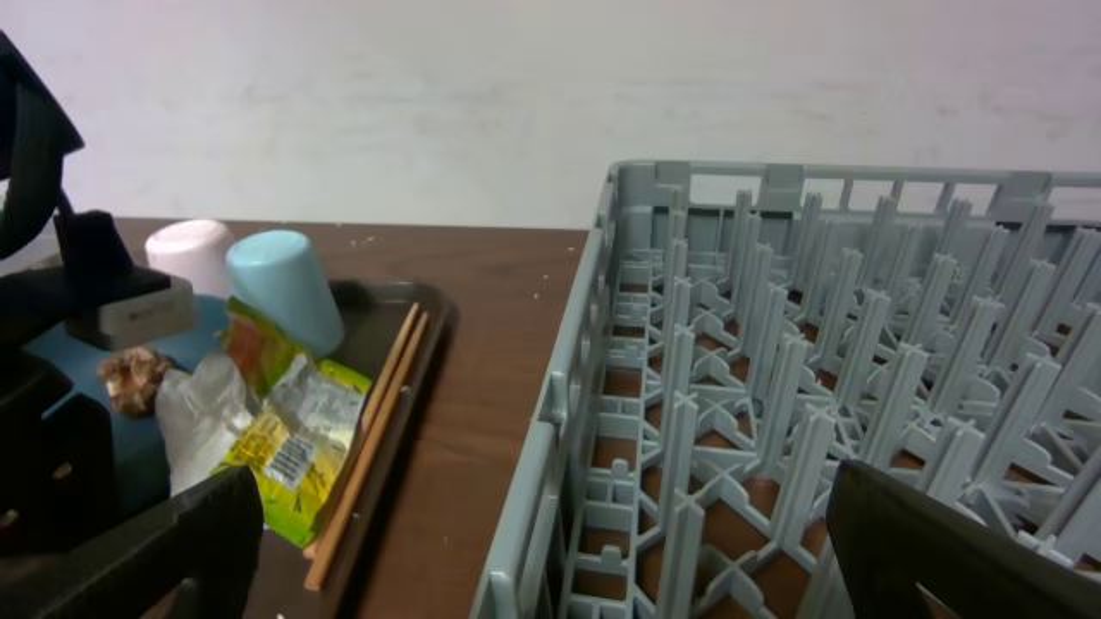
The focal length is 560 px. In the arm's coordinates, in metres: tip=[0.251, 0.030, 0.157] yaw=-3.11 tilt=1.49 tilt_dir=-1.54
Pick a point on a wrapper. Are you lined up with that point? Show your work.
Wrapper: at (286, 439)
Where the gripper would land if it went straight down: below the image
Error right in the image ~ -0.138 m
Error up in the image ~ 0.147 m
Image right, in the arm's axes = (cos(yaw), sin(yaw)) = (cos(-3.11), sin(-3.11)) = (-1.000, -0.032)
Image up, in the arm's axes = (-sin(yaw), cos(yaw)) = (0.032, -1.000)
Move = error right * image right + error up * image up = -0.138 * (-1.000, -0.032) + 0.147 * (0.032, -1.000) = (0.143, -0.143) m
Goal = tip + move = (0.251, 0.030) + (0.143, -0.143) = (0.394, -0.113) m
Length of the move = sqrt(0.143**2 + (-0.143)**2) = 0.202 m
Lined up (within 0.02 m)? 0.202 >= 0.02, so no
